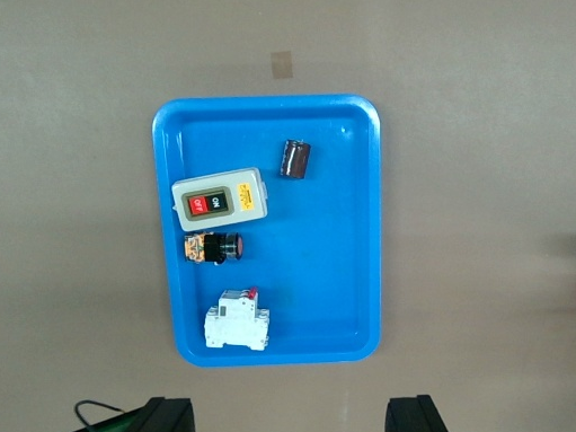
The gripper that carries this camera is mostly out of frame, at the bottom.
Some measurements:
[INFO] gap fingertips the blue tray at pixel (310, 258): 16 inches
